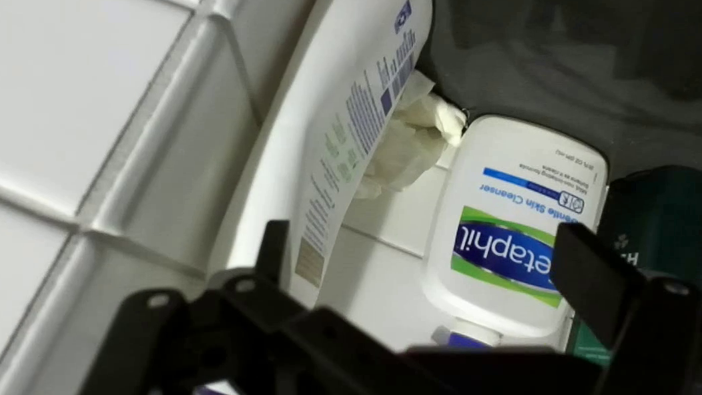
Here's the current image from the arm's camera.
Q: Find the depth of the Cetaphil bottle @ [510, 229].
(1) 50.5 cm (2) 18.3 cm (3) 30.4 cm (4) 11.0 cm
A: 3
Q: Depth to the spot at pixel [364, 83], please.
(1) 49.7 cm (2) 22.8 cm
A: 2
Q: Ranking the spot at pixel [444, 207] and the tiled wall @ [32, 75] by distance from the camera, which comes out farther?
(1) the tiled wall @ [32, 75] (2) the spot at pixel [444, 207]
A: 2
Q: Is it the spot at pixel [97, 176] or the spot at pixel [398, 377] that's closer to the camera?
(1) the spot at pixel [97, 176] (2) the spot at pixel [398, 377]
A: 2
